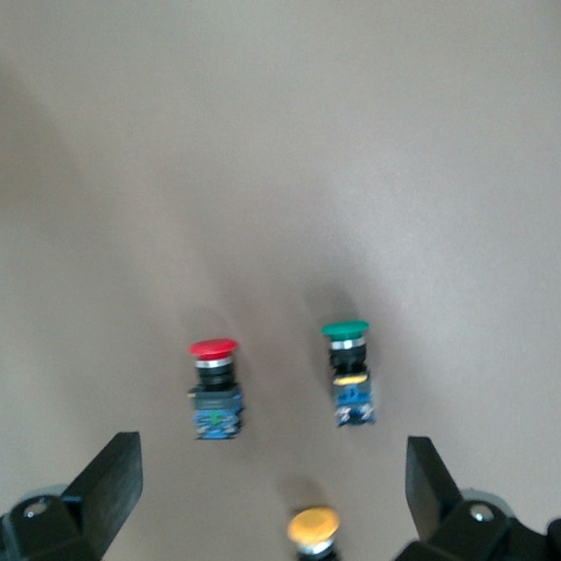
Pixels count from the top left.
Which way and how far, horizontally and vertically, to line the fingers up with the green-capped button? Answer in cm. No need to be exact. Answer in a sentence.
The offset is 4 centimetres right and 0 centimetres up.
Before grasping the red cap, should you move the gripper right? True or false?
false
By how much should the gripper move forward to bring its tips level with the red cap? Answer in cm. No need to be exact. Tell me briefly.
Around 20 centimetres forward.
